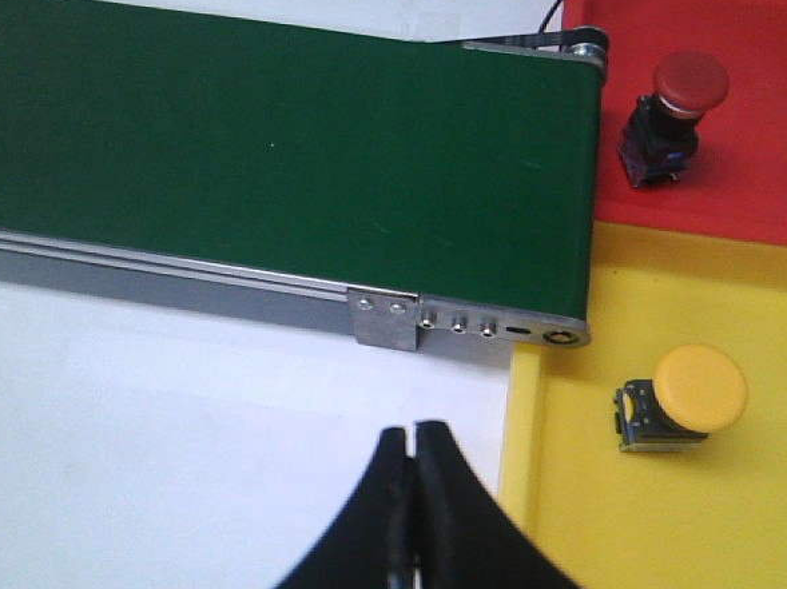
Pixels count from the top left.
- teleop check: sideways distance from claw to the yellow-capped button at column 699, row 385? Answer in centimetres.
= right 11.6
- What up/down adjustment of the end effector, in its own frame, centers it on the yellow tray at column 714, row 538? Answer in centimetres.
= down 15.3
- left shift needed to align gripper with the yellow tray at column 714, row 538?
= No.
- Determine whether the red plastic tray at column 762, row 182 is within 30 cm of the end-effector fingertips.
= No.
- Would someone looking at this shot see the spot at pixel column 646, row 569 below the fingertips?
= Yes.
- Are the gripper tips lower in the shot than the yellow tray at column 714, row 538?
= No.
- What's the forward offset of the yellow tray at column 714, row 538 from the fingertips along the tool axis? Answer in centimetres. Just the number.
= 16.5
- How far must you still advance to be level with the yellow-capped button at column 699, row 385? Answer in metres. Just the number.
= 0.147
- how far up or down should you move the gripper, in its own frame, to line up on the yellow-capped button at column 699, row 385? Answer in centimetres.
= down 6.0
